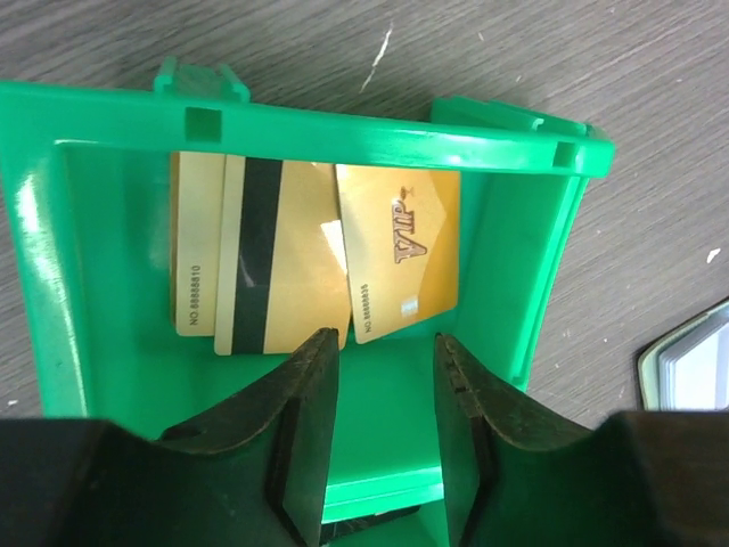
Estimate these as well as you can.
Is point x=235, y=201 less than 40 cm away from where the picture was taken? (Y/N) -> Y
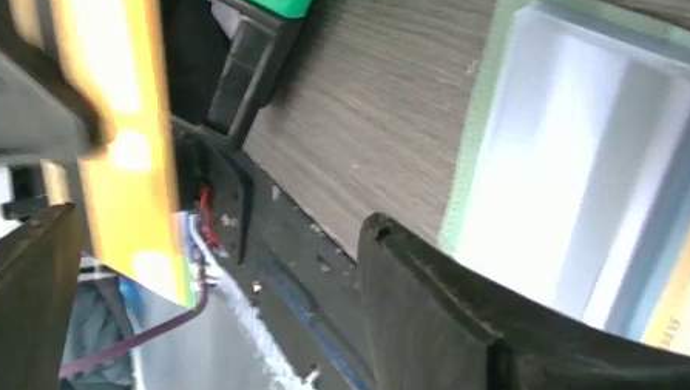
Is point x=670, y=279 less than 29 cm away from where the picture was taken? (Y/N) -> Y
